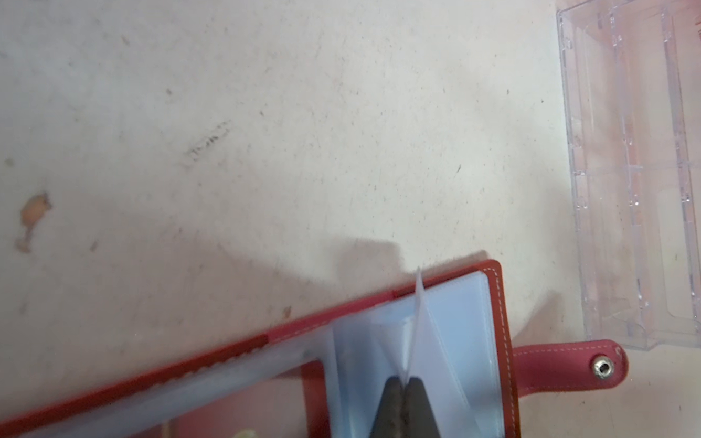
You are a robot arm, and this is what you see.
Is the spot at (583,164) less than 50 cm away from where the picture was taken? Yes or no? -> yes
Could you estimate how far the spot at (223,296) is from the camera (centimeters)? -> 9.5
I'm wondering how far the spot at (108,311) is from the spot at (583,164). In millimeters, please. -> 241
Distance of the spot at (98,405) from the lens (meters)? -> 0.082
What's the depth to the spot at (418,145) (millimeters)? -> 131
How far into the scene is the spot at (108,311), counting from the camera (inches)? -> 3.3
